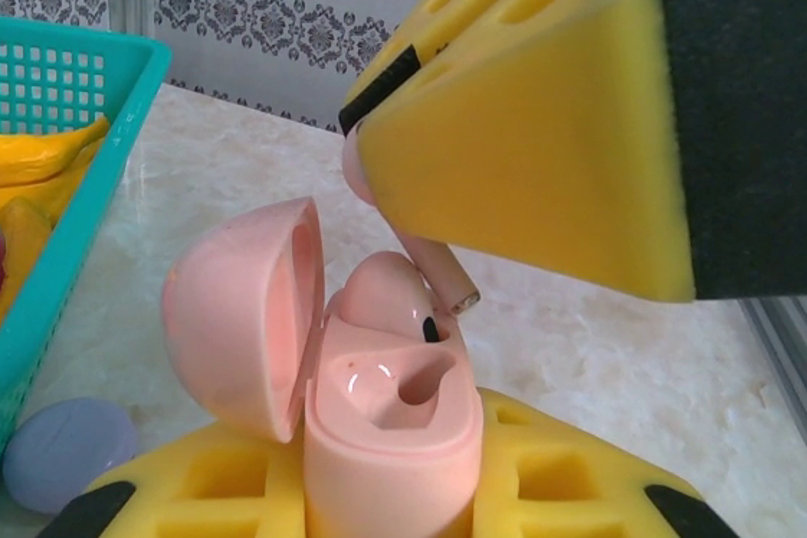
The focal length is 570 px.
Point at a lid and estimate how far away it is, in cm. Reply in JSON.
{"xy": [243, 292], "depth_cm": 5.7}
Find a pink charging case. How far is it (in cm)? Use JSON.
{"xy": [256, 345], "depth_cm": 5.5}
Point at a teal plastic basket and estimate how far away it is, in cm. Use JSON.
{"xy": [7, 75], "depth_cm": 40.1}
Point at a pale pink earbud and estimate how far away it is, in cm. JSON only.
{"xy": [384, 298], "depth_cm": 8.1}
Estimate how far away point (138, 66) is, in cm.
40.9
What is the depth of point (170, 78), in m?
0.718
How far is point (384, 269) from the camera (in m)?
0.084
